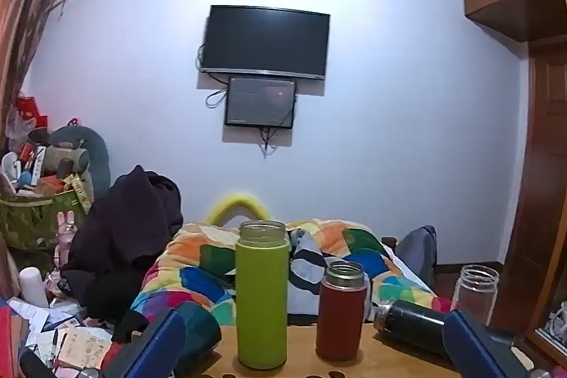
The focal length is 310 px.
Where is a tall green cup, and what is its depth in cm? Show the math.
Pixel: (263, 248)
Edges: (236, 295), (286, 295)
Size in pixels = 286 − 236 = 50 px
True size ≈ 5.8 cm
Distance = focal length × true size / size in pixels = 310 × 5.8 / 50 = 36.0 cm
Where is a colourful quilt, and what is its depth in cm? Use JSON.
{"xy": [195, 266], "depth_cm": 84.2}
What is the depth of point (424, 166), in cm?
205.5
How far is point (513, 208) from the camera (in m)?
2.27
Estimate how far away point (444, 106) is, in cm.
197.0
